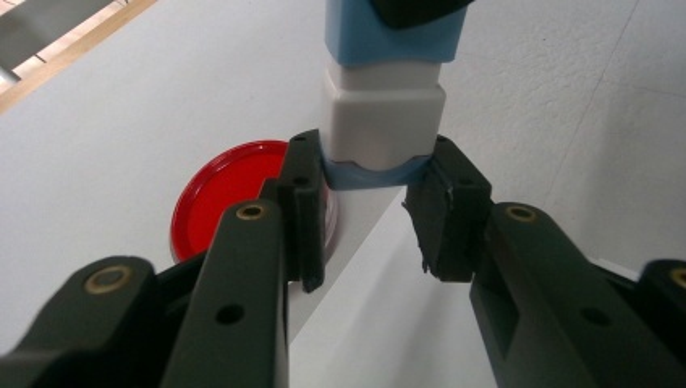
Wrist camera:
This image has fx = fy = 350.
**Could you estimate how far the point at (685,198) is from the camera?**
13.5cm.

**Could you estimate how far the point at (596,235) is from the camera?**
13.4cm.

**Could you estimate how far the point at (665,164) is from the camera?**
14.4cm.

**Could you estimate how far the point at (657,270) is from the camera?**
6.3cm.

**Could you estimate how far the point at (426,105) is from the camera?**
8.8cm.

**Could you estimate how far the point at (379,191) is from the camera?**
16.7cm.

